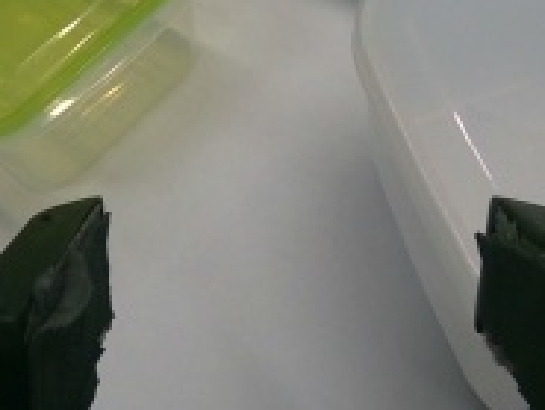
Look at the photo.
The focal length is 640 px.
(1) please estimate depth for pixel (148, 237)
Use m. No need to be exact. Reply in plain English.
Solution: The camera is separated from pixel (148, 237) by 0.22 m.
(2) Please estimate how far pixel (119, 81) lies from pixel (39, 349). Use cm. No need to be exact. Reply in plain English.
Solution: Measured in 3D, the distance from pixel (119, 81) to pixel (39, 349) is 20 cm.
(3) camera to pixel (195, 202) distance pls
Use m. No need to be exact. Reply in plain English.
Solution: The camera is separated from pixel (195, 202) by 0.22 m.
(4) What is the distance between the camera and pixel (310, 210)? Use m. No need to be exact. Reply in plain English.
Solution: From where the picture was taken, pixel (310, 210) is about 0.21 m away.
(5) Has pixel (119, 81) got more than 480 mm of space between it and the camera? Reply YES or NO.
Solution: NO
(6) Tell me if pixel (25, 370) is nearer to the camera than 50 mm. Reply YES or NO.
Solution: NO
